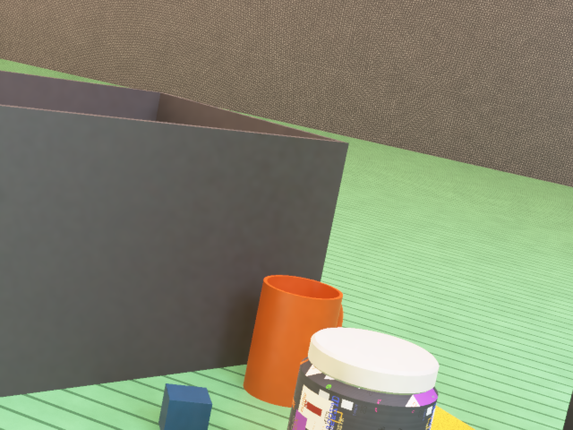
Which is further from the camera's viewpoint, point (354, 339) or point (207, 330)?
point (207, 330)

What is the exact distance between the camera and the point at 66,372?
2.506ft

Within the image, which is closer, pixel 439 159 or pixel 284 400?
pixel 284 400

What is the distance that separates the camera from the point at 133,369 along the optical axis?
81.3 centimetres

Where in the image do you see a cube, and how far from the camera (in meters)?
(184, 408), 0.705 meters

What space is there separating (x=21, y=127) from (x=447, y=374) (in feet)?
1.75

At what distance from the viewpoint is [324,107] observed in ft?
13.43

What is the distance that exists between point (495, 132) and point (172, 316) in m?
3.17

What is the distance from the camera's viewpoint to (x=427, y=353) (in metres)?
0.61

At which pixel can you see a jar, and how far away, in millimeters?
(363, 383), 565 millimeters

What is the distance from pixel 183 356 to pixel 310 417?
29.0 cm

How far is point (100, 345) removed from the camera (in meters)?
0.78

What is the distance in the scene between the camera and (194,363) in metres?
0.86

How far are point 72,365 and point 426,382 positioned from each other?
1.043 ft

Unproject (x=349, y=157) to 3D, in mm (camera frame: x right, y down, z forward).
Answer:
(209, -191, 3173)

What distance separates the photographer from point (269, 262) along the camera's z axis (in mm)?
898

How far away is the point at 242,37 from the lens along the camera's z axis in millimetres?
4207

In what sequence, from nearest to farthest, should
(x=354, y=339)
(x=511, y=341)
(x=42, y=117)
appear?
(x=354, y=339) → (x=42, y=117) → (x=511, y=341)

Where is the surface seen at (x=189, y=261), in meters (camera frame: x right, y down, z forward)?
(-0.084, 0.040, 0.826)
